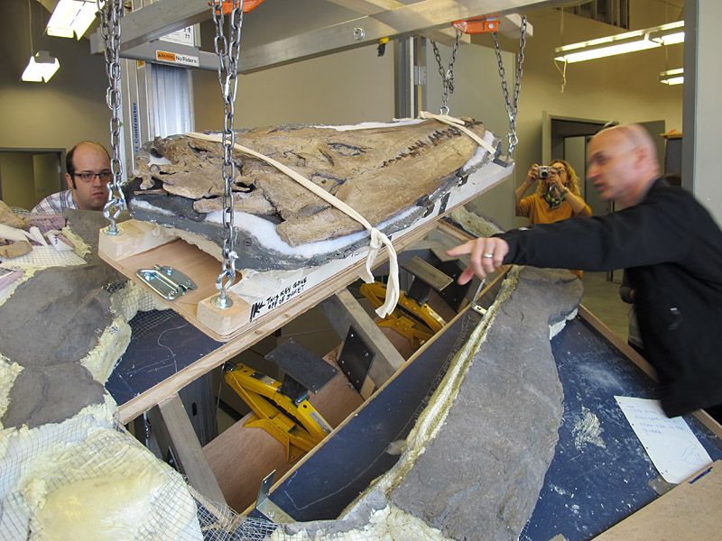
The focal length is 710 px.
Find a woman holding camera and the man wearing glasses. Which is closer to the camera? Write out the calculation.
Woman holding camera: pixel (551, 196), depth ≈ 394.1 cm
Man wearing glasses: pixel (81, 180), depth ≈ 297.5 cm
Depths: 297.5 < 394.1
Answer: man wearing glasses
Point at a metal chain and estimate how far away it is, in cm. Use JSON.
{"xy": [516, 84], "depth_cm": 270.6}
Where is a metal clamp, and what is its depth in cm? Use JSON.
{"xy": [166, 281], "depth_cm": 183.9}
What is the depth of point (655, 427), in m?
2.113
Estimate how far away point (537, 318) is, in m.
2.244
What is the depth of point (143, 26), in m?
2.384
